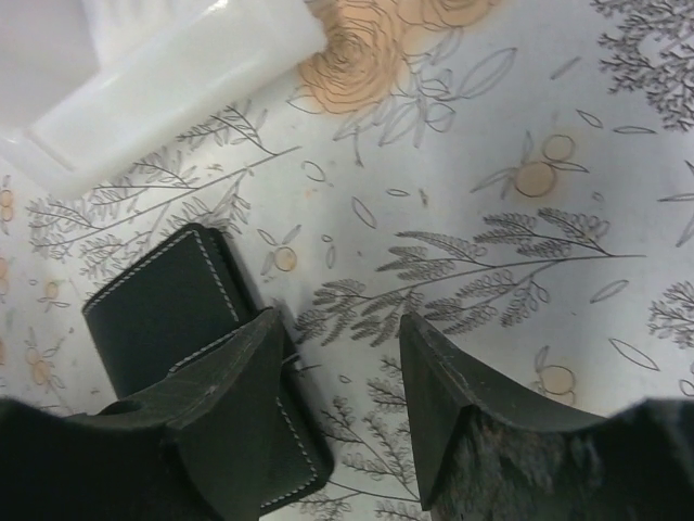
The distance from the camera to the point at (x=323, y=353) is 17 centimeters.
As the crow flies, the point at (x=240, y=375) to the point at (x=320, y=496) is 10 centimeters.
Subtracting the depth of the point at (x=439, y=491) from that of the point at (x=320, y=496) gives 8 centimeters.
The z-distance from the camera to the point at (x=646, y=426) is 3 centimeters.
Looking through the camera, the point at (x=240, y=375) is about 9 centimeters away.
From the lens, the point at (x=399, y=32) is about 16 centimeters away.
As far as I can tell, the point at (x=5, y=299) is 24 centimeters from the camera.
